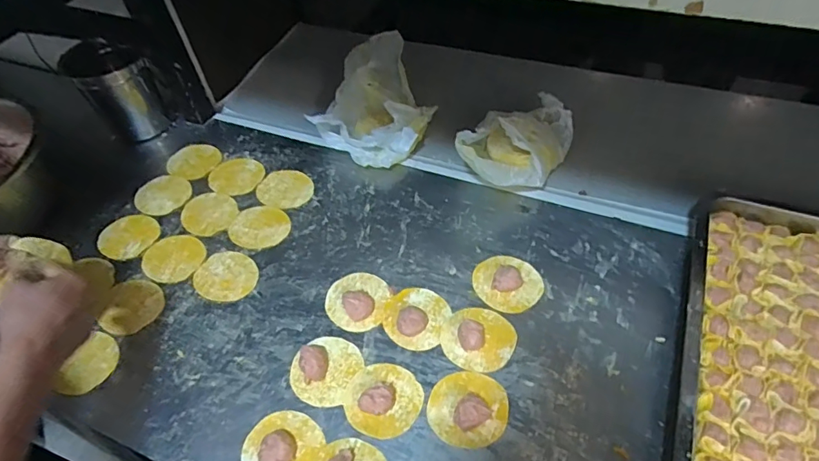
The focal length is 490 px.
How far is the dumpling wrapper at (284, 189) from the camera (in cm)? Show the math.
Endpoints: (255, 189), (314, 189)
Actual size ~ 8.8 cm
Size in pixels = 314 - 255 = 59 px
Distance = focal length * actual size / size in pixels = 490 * 8.8 / 59 = 73.1 cm
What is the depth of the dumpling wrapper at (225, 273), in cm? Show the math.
Endpoints: (192, 277), (259, 277)
Actual size ~ 8.8 cm
Size in pixels = 259 - 192 = 67 px
Distance = focal length * actual size / size in pixels = 490 * 8.8 / 67 = 64.4 cm
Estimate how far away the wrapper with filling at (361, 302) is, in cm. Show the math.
Endpoints: (325, 297), (390, 297)
Actual size ~ 8.0 cm
Size in pixels = 390 - 325 = 65 px
Distance = focal length * actual size / size in pixels = 490 * 8.0 / 65 = 60.3 cm
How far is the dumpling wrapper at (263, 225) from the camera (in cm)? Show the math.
Endpoints: (227, 229), (291, 229)
Actual size ~ 9.0 cm
Size in pixels = 291 - 227 = 64 px
Distance = focal length * actual size / size in pixels = 490 * 9.0 / 64 = 68.9 cm
